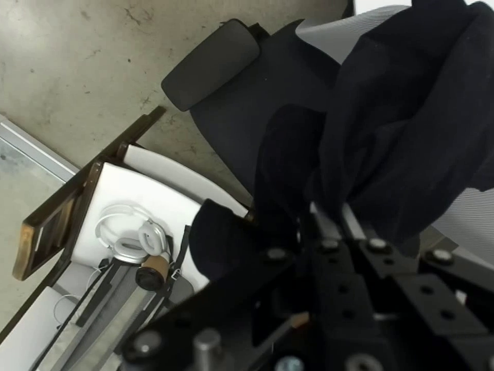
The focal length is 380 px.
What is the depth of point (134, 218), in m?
1.094
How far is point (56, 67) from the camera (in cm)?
146.8
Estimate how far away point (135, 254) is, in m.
1.124
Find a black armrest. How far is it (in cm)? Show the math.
Position in the image: (210, 64)
Endpoints: (169, 98), (249, 32)
Apparent span = √((249 − 169)² + (98 − 32)²) = 104 px
Physical span ≈ 22.6 cm
Depth = focal length × physical span ÷ apparent span = 380 × 22.6 ÷ 104 = 82.6 cm
